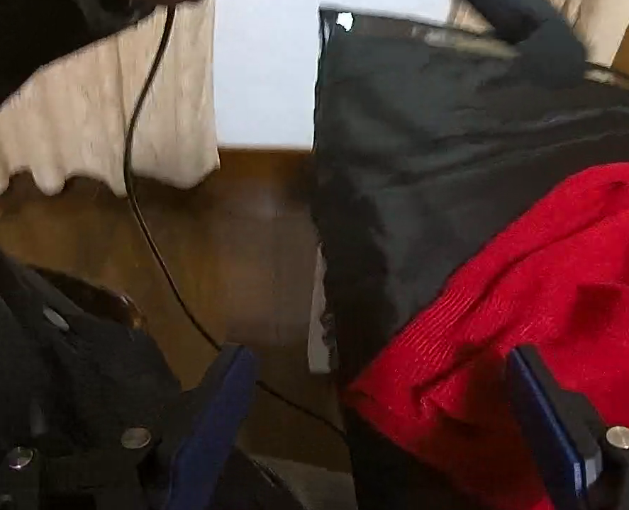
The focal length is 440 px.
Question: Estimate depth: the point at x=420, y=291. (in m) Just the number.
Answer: 0.185

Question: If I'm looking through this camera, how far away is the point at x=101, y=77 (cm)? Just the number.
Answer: 119.2

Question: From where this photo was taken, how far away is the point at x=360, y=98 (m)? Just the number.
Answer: 0.320

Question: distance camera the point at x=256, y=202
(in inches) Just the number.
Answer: 59.8

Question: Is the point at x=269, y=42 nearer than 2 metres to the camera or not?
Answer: Yes.

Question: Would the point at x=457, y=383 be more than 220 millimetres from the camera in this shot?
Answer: No.

